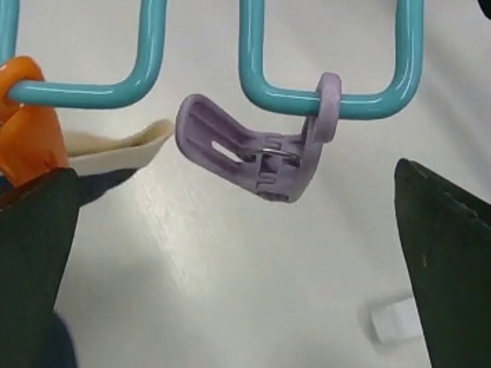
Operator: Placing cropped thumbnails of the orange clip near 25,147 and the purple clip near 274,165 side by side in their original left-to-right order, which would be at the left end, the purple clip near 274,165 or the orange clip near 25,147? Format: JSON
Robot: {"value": "the orange clip"}
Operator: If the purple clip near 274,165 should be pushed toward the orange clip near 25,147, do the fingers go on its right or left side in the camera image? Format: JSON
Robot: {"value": "right"}
